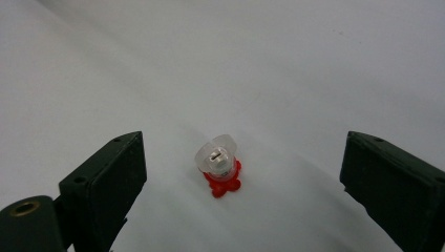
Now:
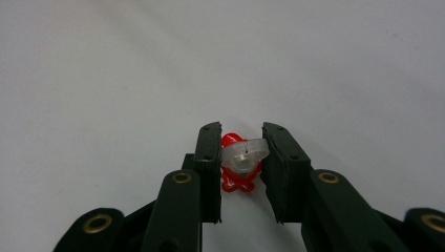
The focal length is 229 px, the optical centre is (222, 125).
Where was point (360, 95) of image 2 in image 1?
[316, 89]
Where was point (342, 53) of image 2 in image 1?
[296, 54]
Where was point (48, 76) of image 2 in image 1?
[22, 109]
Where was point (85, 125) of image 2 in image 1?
[59, 150]
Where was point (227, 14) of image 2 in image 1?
[188, 33]
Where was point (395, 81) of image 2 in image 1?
[345, 73]
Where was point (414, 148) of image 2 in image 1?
[369, 131]
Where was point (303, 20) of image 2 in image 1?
[258, 30]
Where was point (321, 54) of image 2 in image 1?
[277, 57]
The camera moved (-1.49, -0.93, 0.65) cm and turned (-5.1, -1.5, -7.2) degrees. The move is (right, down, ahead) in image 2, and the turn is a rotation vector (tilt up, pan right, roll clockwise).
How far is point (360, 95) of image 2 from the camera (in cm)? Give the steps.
Match in image 1: (316, 89)
Lens distortion: small
Without the rotation = (316, 89) rotated by (5.1, 1.5, 7.2) degrees = (330, 80)
Parallax in x = 330 − 360 = -30 px
Pixels from centre = 330 − 222 = 108 px
Depth = (focal length × move right − pixels from centre × move ahead) / parallax = (229 × (-1.49) − 108 × 0.65) / (-30) = (-341.21 − 70.2) / (-30) = -411.41 / (-30) = 13.7 cm
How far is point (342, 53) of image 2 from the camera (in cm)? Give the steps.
Match in image 1: (296, 54)
Lens distortion: small
Without the rotation = (296, 54) rotated by (5.1, 1.5, 7.2) degrees = (315, 41)
Parallax in x = 315 − 342 = -27 px
Pixels from centre = 315 − 222 = 93 px
Depth = (focal length × move right − pixels from centre × move ahead) / parallax = (229 × (-1.49) − 93 × 0.65) / (-27) = (-341.21 − 60.45) / (-27) = -401.66 / (-27) = 14.9 cm
